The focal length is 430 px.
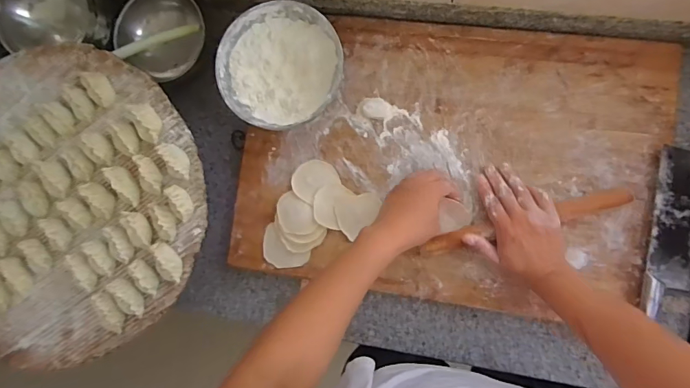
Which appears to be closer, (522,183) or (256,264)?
(522,183)

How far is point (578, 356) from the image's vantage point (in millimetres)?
586

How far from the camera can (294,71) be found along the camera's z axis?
1.964 ft

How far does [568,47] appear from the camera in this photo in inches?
22.35

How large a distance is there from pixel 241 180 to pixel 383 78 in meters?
0.259

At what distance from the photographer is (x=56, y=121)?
1.857ft

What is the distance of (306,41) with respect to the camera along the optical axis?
58.8cm

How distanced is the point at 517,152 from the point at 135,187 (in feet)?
1.657

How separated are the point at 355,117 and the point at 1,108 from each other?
0.482 m

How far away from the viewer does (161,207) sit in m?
0.552

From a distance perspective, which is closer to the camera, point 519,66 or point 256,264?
point 519,66

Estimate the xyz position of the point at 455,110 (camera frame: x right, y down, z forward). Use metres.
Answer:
(0.157, -0.118, 0.592)

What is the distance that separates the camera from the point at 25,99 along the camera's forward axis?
594 mm

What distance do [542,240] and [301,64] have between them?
39.6 cm

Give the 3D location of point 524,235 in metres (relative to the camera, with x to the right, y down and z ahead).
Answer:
(0.225, 0.051, 0.528)

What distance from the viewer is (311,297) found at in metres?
0.462

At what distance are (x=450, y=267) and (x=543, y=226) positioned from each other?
13.7 centimetres

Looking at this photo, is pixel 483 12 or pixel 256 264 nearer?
pixel 483 12

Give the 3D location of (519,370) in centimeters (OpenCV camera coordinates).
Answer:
(24.5, 24.6, 60.0)

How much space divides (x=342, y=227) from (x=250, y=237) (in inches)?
5.47

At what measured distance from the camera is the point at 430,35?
0.597 m
